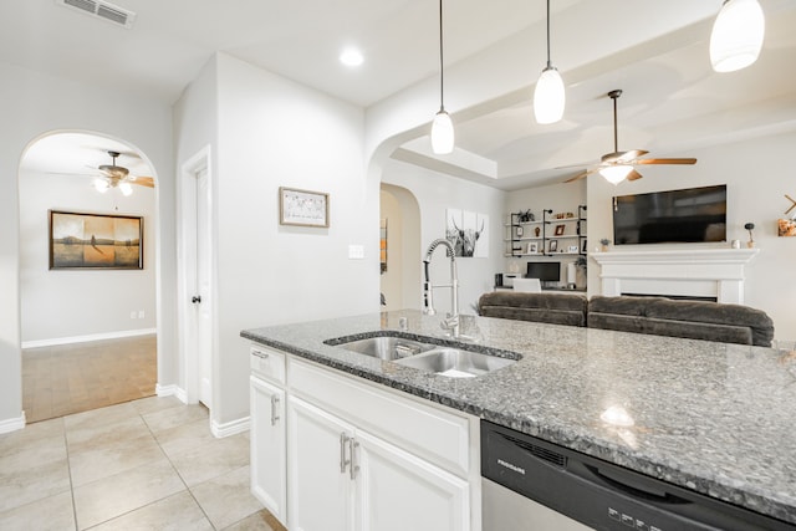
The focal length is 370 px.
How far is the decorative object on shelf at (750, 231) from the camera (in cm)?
439.8
